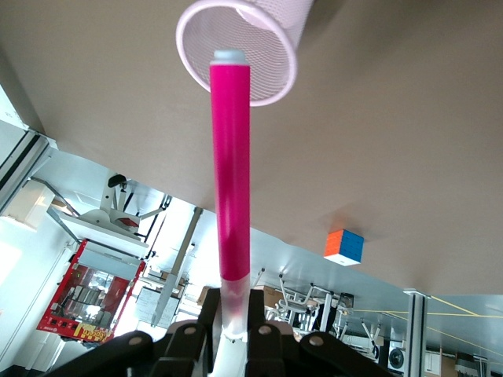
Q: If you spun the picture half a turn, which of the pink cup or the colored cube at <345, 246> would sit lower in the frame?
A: The pink cup
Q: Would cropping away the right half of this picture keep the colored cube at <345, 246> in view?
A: No
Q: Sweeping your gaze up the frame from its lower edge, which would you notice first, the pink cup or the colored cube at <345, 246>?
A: The colored cube
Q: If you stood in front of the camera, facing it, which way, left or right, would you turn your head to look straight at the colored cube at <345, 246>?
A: Left
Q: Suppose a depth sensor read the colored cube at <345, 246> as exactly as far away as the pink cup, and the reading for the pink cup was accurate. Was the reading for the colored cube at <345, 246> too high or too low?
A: Too low
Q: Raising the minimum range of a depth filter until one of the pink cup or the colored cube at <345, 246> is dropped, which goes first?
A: The pink cup
